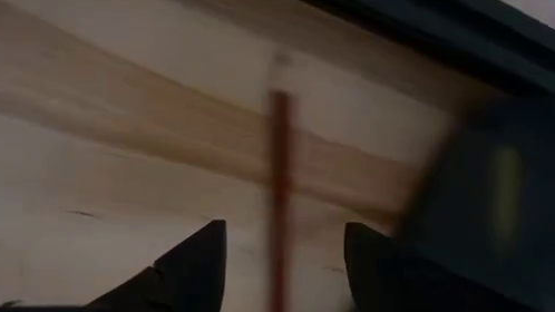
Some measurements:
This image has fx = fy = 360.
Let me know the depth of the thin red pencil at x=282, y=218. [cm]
14.2
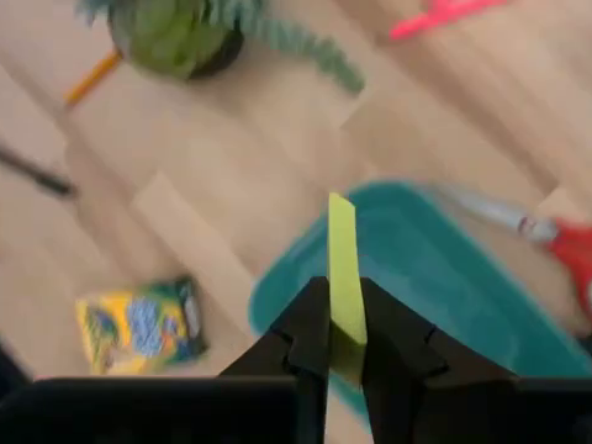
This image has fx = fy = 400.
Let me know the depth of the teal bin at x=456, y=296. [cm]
32.0
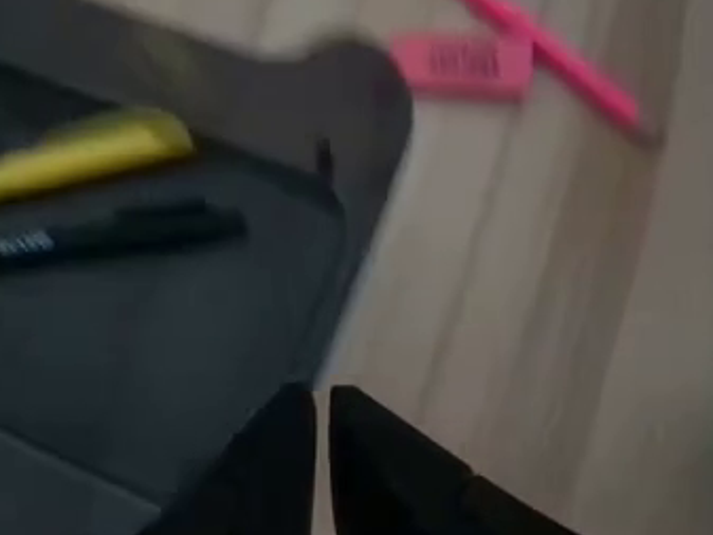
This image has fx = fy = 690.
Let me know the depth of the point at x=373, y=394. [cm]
22.2
